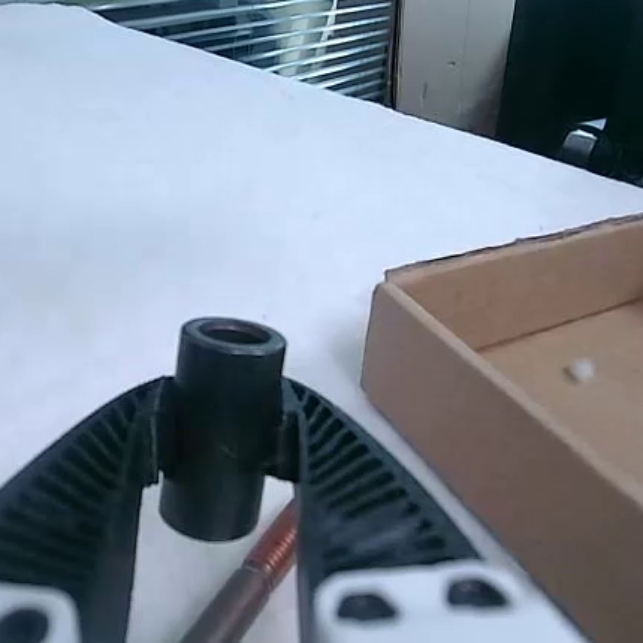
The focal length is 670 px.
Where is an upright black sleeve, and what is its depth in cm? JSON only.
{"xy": [226, 359], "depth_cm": 11.3}
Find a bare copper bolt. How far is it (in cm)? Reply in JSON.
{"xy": [256, 576], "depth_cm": 14.6}
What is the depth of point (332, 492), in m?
0.10
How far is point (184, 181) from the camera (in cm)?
37.5
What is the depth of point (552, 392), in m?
0.22
